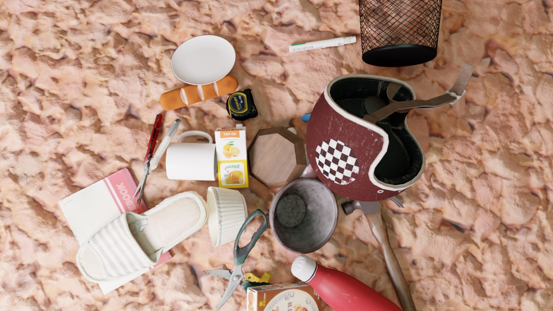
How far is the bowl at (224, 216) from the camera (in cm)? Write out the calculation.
Edges: (212, 186), (217, 246)
Physical span across the line of sight ≈ 11.7 cm
Span in the image = √((217 − 212)² + (246 − 186)²) = 60 px
Focal length ≈ 400 px
Depth = focal length × physical span ÷ span in the image = 400 × 11.7 ÷ 60 = 78.0 cm
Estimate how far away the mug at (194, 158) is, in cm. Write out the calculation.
Edges: (165, 155), (215, 155)
Physical span across the line of sight ≈ 10.1 cm
Span in the image = 215 − 165 = 50 px
Depth = focal length × physical span ÷ span in the image = 400 × 10.1 ÷ 50 = 80.8 cm
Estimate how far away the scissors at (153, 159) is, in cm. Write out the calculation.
Edges: (169, 128), (139, 205)
Physical span across the line of sight ≈ 16.1 cm
Span in the image = √((169 − 139)² + (205 − 128)²) = 83 px
Depth = focal length × physical span ÷ span in the image = 400 × 16.1 ÷ 83 = 77.6 cm
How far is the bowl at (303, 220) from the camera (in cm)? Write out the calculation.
Edges: (303, 177), (303, 253)
Physical span across the line of sight ≈ 14.9 cm
Span in the image = 253 − 177 = 76 px
Depth = focal length × physical span ÷ span in the image = 400 × 14.9 ÷ 76 = 78.4 cm
